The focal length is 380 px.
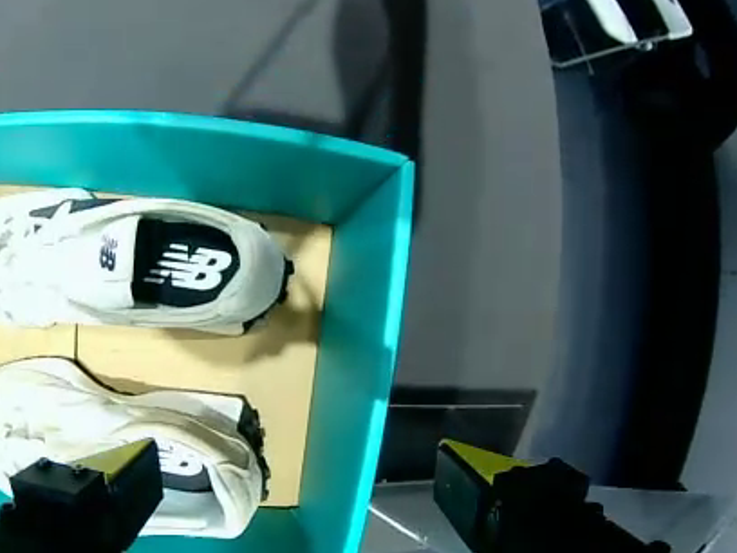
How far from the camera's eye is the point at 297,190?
250mm

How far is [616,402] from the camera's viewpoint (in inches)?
62.45

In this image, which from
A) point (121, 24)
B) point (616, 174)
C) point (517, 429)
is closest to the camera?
point (121, 24)

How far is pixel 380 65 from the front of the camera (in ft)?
1.159

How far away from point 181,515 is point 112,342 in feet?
0.499

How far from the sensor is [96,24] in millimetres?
254

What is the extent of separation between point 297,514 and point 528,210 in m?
0.399

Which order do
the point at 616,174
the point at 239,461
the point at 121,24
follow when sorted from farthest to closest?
1. the point at 616,174
2. the point at 121,24
3. the point at 239,461

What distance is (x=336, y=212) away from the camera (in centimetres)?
28.8

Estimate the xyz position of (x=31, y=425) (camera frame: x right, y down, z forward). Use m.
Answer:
(-0.226, 0.099, 0.169)

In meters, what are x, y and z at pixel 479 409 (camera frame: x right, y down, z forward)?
(0.124, 0.141, 0.387)

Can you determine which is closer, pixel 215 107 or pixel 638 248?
pixel 215 107

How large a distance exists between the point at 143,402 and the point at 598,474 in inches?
85.03

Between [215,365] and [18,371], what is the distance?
0.569ft

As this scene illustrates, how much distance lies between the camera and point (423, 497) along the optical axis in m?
0.303

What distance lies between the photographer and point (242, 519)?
0.178 metres

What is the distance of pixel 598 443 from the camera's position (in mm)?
1548

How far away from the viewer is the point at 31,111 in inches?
9.21

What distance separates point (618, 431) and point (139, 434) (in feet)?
7.169

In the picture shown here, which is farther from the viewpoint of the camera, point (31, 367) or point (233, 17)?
point (233, 17)

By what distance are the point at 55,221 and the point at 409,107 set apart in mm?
328

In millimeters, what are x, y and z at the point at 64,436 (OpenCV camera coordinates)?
(-192, 101, 171)

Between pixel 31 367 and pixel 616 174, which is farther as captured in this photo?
pixel 616 174
